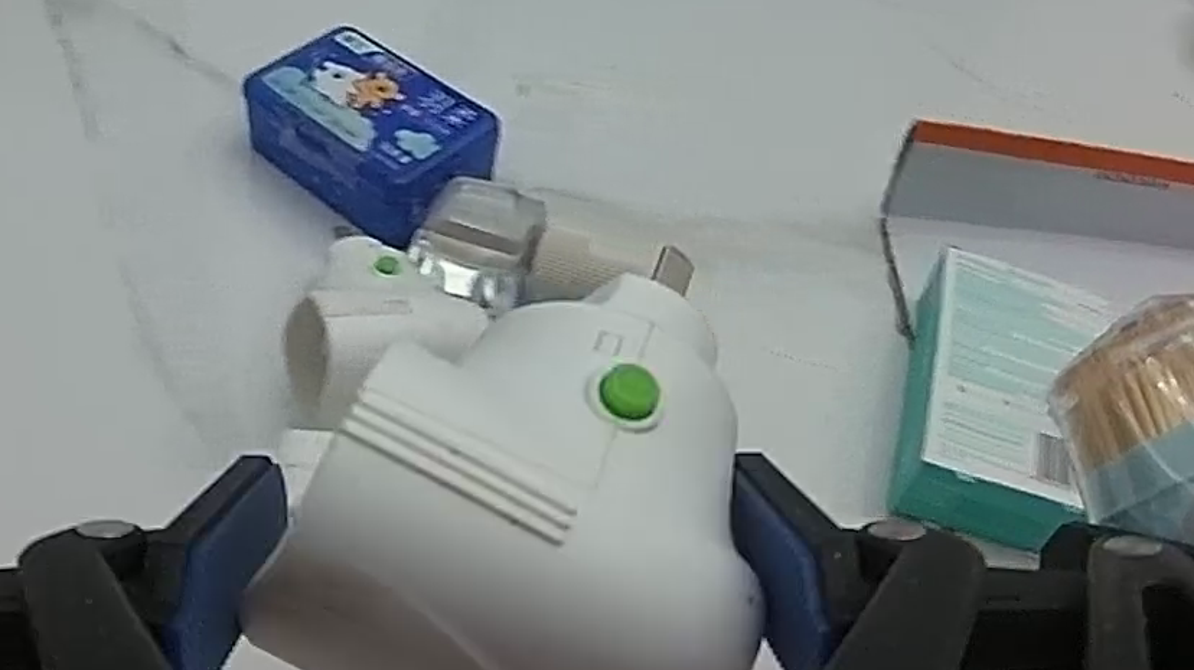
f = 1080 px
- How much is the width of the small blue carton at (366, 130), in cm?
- My estimate is 6.2 cm.
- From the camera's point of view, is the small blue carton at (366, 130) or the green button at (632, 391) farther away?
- Probably the small blue carton.
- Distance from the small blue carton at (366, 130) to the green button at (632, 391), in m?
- Roughly 0.271 m in a straight line.
